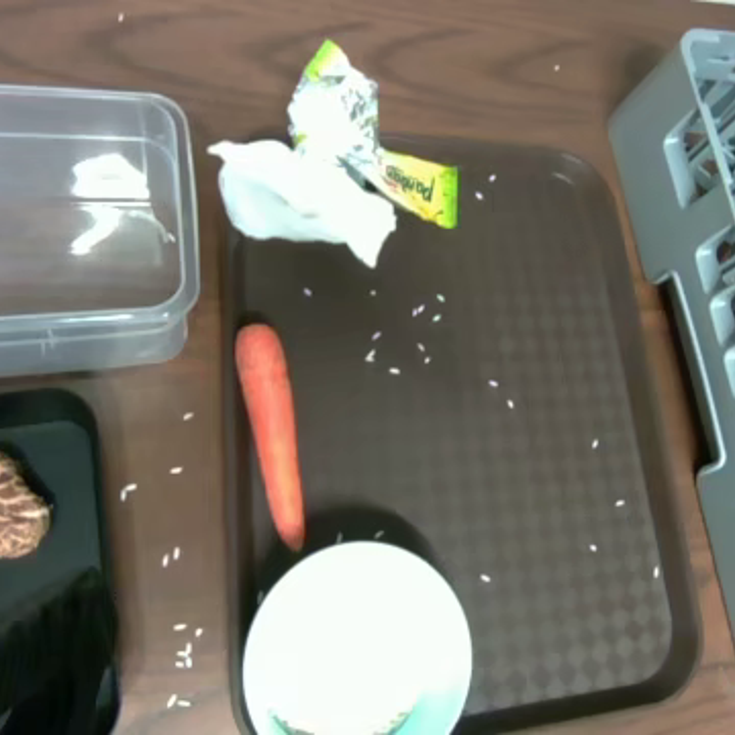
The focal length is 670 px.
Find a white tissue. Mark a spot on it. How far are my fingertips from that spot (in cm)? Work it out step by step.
Where the fingertips would meet: pixel (427, 602), depth ≈ 9.5 cm
White tissue: pixel (295, 201), depth ≈ 44.5 cm
Forward = object depth − fingertip depth = 44.5 − 9.5 = 35.0 cm
Right of the fingertips ≈ -9.2 cm
Down from the fingertips ≈ -14.6 cm
Total distance = √(forward² + right² + down²) = √(35.0² + (-9.2)² + (-14.6)²) = 39.0 cm
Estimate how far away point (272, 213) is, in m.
0.442
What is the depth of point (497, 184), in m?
0.517
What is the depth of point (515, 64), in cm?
56.6
